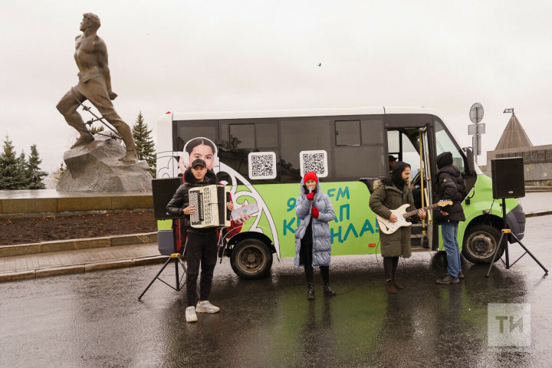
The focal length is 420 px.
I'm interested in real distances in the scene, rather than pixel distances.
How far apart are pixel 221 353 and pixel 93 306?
278cm

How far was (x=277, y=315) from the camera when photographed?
5258mm

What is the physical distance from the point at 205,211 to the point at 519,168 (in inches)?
206

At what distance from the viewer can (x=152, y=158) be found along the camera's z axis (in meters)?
56.6

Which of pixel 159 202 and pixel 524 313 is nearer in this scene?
pixel 524 313

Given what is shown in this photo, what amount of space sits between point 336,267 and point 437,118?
3.29 m

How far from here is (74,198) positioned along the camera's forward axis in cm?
1361

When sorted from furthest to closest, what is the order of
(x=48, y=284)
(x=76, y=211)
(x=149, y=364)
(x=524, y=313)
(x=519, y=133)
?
(x=519, y=133), (x=76, y=211), (x=48, y=284), (x=524, y=313), (x=149, y=364)

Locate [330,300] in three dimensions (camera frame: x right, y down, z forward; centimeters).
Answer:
(75, 162, 581)

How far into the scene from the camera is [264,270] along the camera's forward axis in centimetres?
712

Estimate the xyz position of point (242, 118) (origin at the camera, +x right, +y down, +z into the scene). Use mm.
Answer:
(-557, -1095, 6984)

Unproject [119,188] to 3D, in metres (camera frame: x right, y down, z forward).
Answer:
(-6.34, 0.17, 16.91)

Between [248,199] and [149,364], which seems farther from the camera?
[248,199]

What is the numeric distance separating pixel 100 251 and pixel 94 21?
36.5ft

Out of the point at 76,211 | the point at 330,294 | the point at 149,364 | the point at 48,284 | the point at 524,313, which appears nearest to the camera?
the point at 149,364

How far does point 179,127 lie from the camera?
6934 mm

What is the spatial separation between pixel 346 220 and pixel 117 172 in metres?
12.7

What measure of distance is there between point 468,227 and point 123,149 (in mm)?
15890

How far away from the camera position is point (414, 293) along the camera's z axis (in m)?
6.00

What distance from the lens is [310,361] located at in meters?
3.88

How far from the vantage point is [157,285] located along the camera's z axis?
7.04 meters

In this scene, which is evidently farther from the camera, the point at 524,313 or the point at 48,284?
the point at 48,284

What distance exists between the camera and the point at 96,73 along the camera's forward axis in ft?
57.5
